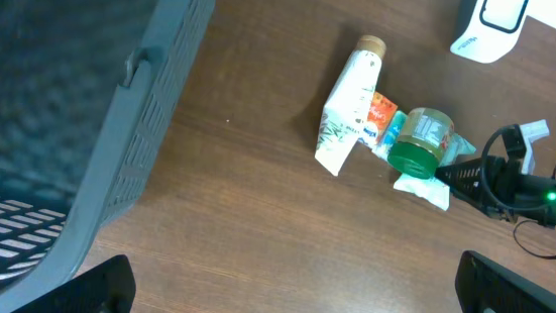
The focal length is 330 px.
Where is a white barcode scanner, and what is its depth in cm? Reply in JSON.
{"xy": [492, 9], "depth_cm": 50.9}
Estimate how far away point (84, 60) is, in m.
0.416
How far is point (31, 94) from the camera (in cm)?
39.7
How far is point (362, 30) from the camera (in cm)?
53.6
